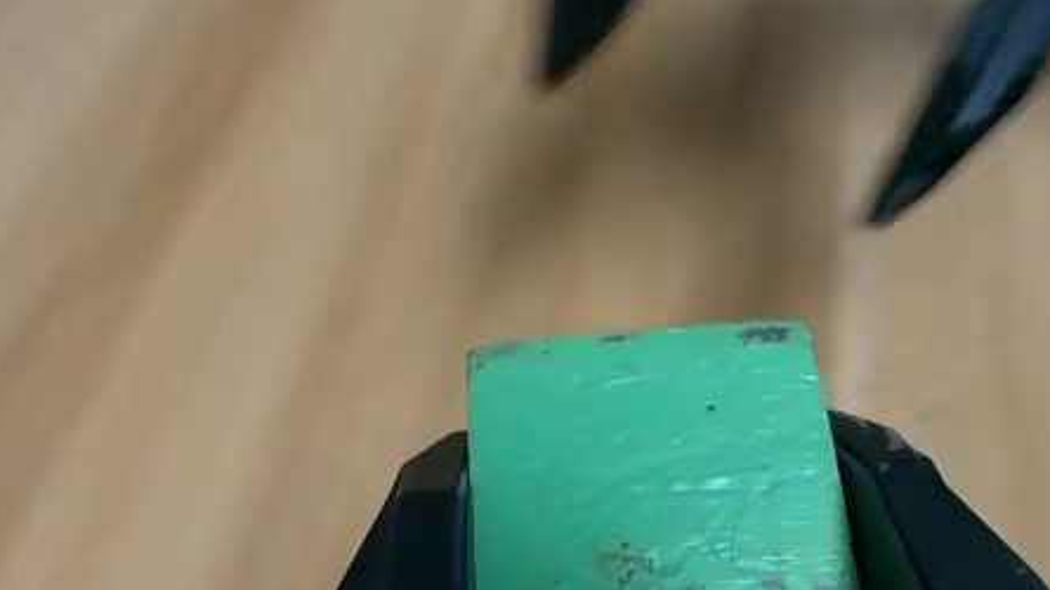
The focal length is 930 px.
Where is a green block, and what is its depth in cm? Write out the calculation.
Position in the image: (666, 558)
Opposite edges: (475, 536), (842, 510)
Apparent size = sqrt((842 - 475)**2 + (536 - 510)**2) = 368 px
True size ~ 4.1 cm
Distance from the camera = focal length * true size / apparent size = 930 * 4.1 / 368 = 10.4 cm
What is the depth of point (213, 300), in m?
0.301
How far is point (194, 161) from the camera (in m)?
0.334
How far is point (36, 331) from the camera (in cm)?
29.6
